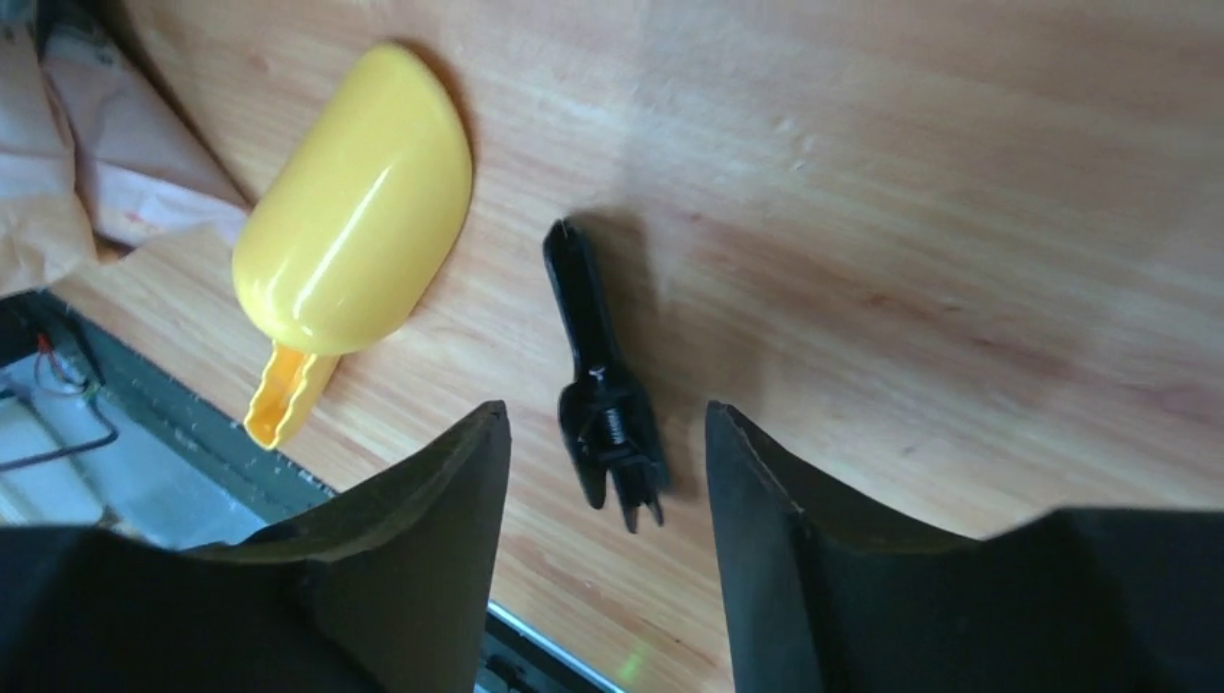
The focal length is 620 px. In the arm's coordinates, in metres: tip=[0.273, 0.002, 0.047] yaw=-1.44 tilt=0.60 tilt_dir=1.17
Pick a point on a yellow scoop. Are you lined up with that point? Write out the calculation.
Yellow scoop: at (354, 223)
Where the gripper would land if it went straight down: (653, 342)
Offset right in the picture ~ -0.084 m
Offset up in the picture ~ 0.028 m
Picture right, in the arm's axes = (cos(yaw), sin(yaw)) = (cos(-1.44), sin(-1.44)) = (0.130, -0.991)
Picture up, in the arm's axes = (-sin(yaw), cos(yaw)) = (0.991, 0.130)
Move = offset right * picture right + offset up * picture up = -0.084 * (0.130, -0.991) + 0.028 * (0.991, 0.130) = (0.017, 0.087) m
Goal = tip + move = (0.273, 0.002) + (0.017, 0.087) = (0.290, 0.089) m
Length of the move = sqrt(0.017**2 + 0.087**2) = 0.089 m
Lined up (within 0.02 m)? 0.089 >= 0.02, so no
